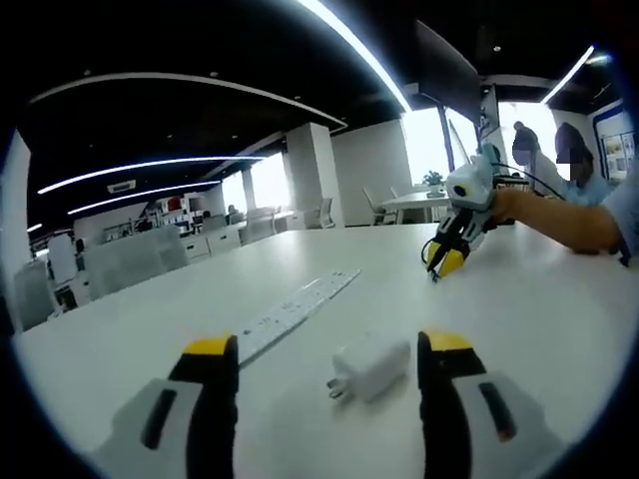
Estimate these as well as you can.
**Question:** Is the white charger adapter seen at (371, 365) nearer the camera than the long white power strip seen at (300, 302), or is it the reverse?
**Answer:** The white charger adapter

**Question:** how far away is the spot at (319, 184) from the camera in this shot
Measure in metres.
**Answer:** Roughly 4.130 m

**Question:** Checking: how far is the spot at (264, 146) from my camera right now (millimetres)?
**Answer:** Roughly 4799 mm

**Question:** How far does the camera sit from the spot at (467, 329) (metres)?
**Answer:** Roughly 0.157 m

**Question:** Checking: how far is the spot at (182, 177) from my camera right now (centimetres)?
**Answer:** Roughly 517.7 cm

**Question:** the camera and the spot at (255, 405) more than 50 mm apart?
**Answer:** Yes

